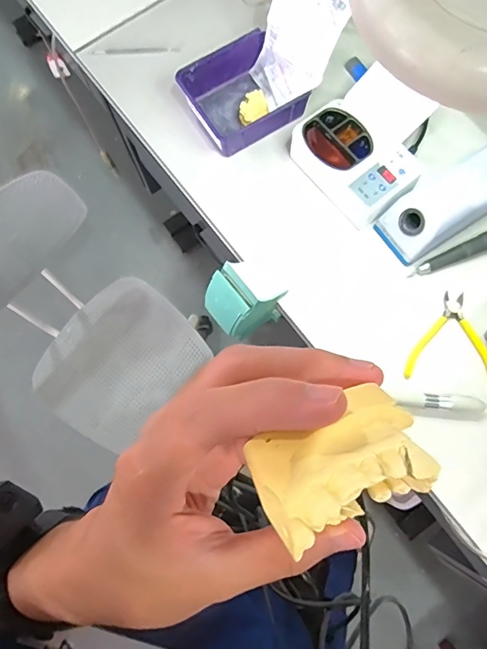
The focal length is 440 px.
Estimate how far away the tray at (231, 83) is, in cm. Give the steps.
Endpoints: (215, 145), (310, 92)
Actual size ≈ 18.4 cm
Size in the image = √((310 − 215)² + (145 − 92)²) = 109 px
Depth = focal length × actual size / size in the image = 440 × 18.4 / 109 = 74.3 cm
